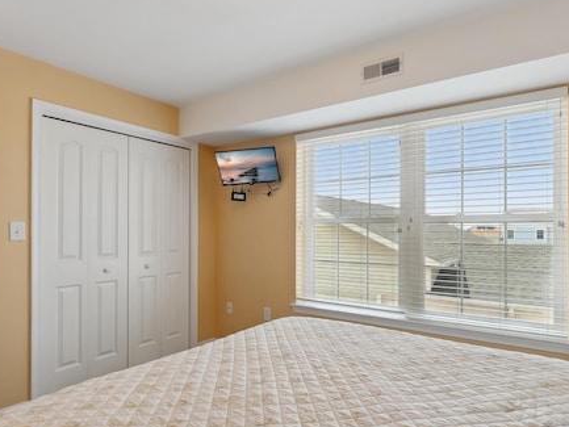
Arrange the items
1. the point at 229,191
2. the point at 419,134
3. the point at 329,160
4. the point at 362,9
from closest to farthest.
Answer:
the point at 362,9 < the point at 419,134 < the point at 329,160 < the point at 229,191

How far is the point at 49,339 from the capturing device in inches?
109

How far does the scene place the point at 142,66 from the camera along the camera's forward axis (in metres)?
2.77

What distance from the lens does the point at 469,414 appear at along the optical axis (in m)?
1.01

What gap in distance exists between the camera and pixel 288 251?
3396 millimetres

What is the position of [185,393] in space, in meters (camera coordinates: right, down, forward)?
(-0.30, 0.57, 1.20)

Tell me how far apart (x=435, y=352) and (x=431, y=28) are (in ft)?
5.83

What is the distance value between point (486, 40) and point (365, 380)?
1861 millimetres

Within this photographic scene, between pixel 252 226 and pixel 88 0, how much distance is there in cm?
216

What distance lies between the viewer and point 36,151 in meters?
2.72

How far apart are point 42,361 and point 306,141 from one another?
257 cm

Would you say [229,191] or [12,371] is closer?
[12,371]

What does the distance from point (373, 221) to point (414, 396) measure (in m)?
1.95

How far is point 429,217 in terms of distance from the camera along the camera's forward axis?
269cm

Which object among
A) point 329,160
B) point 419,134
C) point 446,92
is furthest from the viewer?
point 329,160

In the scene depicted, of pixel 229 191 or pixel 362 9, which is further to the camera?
pixel 229 191

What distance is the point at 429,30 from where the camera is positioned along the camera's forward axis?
7.02 feet

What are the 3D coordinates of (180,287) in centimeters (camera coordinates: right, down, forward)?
(-98, 71, 369)

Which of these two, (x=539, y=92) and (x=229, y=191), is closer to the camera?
(x=539, y=92)

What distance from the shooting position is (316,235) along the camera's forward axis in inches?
132

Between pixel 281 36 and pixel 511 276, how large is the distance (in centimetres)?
210

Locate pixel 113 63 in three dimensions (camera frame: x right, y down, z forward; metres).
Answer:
(-1.17, -1.04, 2.74)

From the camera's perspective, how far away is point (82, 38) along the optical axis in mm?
2403
